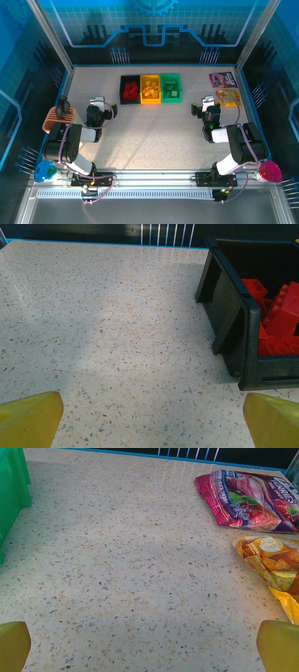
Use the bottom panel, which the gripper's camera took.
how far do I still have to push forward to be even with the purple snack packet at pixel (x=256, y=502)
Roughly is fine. 21 cm
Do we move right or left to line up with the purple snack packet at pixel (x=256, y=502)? right
